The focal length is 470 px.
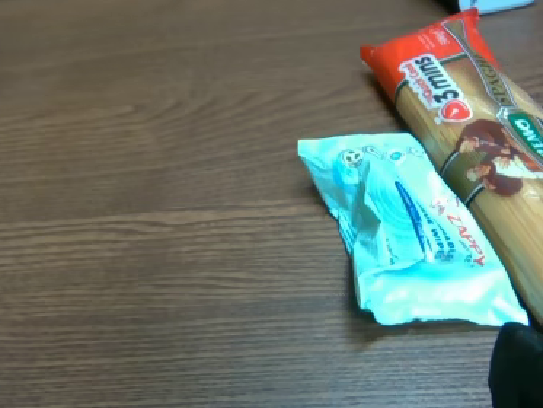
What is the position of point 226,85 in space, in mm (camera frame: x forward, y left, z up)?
(402, 40, 102)

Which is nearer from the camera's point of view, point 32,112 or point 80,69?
point 32,112

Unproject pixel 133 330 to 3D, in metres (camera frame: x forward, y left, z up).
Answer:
(0.252, 0.075, -0.068)

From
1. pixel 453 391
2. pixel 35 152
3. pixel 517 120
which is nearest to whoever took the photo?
pixel 453 391

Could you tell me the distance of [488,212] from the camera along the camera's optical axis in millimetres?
265

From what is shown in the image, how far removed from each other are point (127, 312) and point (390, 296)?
0.140 m

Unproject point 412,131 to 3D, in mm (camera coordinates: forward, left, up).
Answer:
(333, -97, 50)

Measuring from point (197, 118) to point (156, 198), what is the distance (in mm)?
88

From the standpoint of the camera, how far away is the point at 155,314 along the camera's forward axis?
0.258 meters

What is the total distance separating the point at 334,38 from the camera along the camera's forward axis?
44.5 centimetres

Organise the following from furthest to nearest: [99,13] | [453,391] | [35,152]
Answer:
[99,13]
[35,152]
[453,391]

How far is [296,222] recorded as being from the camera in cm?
29.8

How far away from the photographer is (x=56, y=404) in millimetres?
226

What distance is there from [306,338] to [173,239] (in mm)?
102

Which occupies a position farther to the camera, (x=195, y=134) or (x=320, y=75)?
(x=320, y=75)

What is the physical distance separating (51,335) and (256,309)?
0.112 meters

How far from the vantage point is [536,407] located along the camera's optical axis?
7.8 centimetres

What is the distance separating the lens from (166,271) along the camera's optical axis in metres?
0.276

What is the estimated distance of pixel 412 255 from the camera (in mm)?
244

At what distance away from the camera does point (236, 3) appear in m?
0.508

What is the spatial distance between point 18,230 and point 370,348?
23.0 centimetres

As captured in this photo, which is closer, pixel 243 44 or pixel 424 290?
pixel 424 290
